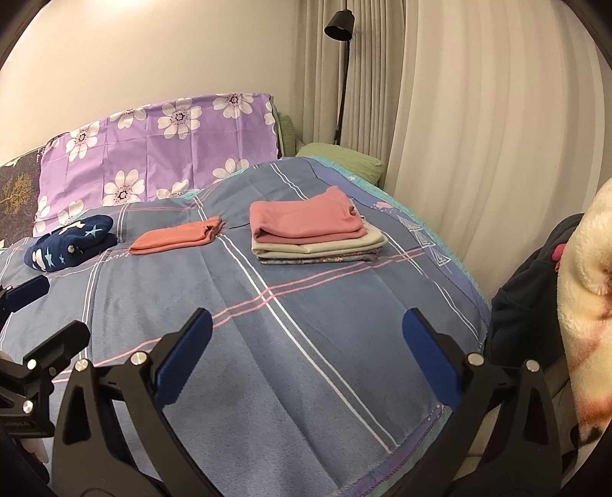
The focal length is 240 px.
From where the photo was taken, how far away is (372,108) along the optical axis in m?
0.94

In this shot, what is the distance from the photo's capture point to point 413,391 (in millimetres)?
218

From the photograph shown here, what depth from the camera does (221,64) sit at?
107.1 cm

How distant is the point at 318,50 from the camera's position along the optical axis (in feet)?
3.49

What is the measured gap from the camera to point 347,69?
99.6cm

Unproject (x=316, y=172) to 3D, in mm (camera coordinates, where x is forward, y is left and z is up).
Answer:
(845, -32, 261)

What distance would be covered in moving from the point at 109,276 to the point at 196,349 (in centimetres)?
40.9

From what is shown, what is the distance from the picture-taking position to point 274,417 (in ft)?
0.60

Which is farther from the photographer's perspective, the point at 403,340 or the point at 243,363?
the point at 403,340

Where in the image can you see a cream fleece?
(585, 325)

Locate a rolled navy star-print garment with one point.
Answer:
[71,247]

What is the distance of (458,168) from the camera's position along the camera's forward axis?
2.311 feet

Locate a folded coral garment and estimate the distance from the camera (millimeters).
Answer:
(178, 235), 461 millimeters

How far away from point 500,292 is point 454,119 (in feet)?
2.10

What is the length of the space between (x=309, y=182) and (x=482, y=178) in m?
0.62

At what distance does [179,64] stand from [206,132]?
1.720 ft

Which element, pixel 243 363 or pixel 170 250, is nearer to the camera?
pixel 243 363

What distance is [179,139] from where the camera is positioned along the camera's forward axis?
39.03 inches

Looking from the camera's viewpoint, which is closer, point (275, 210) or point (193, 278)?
point (193, 278)

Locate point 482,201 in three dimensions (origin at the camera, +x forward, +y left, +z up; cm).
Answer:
(66.5, -61.5, 14.8)
